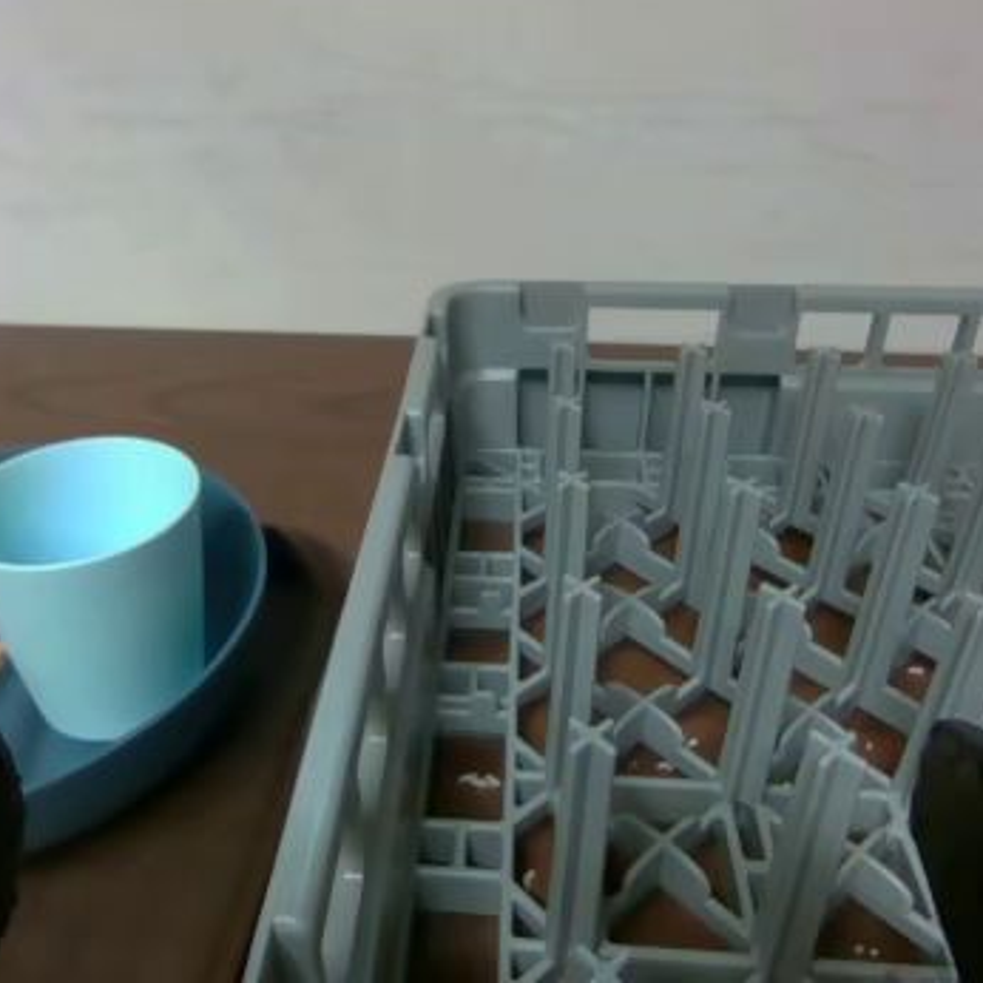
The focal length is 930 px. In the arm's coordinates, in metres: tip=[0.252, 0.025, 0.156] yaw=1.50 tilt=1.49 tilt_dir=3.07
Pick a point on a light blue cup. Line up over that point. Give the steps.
Light blue cup: pixel (72, 527)
Going straight down, the gripper lands: below the image
Offset right in the image ≈ -0.133 m
Offset up in the image ≈ 0.199 m
Image right, in the arm's axes = (cos(yaw), sin(yaw)) = (cos(1.50), sin(1.50)) = (0.071, 0.997)
Image up, in the arm's axes = (-sin(yaw), cos(yaw)) = (-0.997, 0.071)
Move = offset right * image right + offset up * image up = -0.133 * (0.071, 0.997) + 0.199 * (-0.997, 0.071) = (-0.208, -0.118) m
Goal = tip + move = (0.252, 0.025) + (-0.208, -0.118) = (0.044, -0.093) m
Length of the move = sqrt((-0.208)^2 + (-0.118)^2) = 0.239 m
Lined up before moving (within 0.02 m)? 0.239 >= 0.02, so no
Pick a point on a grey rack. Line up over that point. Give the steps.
Grey rack: pixel (589, 609)
Going straight down, the gripper lands: below the image
Offset right in the image ≈ 0.035 m
Offset up in the image ≈ 0.132 m
Image right, in the arm's axes = (cos(yaw), sin(yaw)) = (cos(1.50), sin(1.50)) = (0.071, 0.997)
Image up, in the arm's axes = (-sin(yaw), cos(yaw)) = (-0.997, 0.071)
Move = offset right * image right + offset up * image up = 0.035 * (0.071, 0.997) + 0.132 * (-0.997, 0.071) = (-0.129, 0.044) m
Goal = tip + move = (0.252, 0.025) + (-0.129, 0.044) = (0.123, 0.069) m
Length of the move = sqrt((-0.129)^2 + 0.044^2) = 0.136 m
Lined up before moving (within 0.02 m)? 0.136 >= 0.02, so no
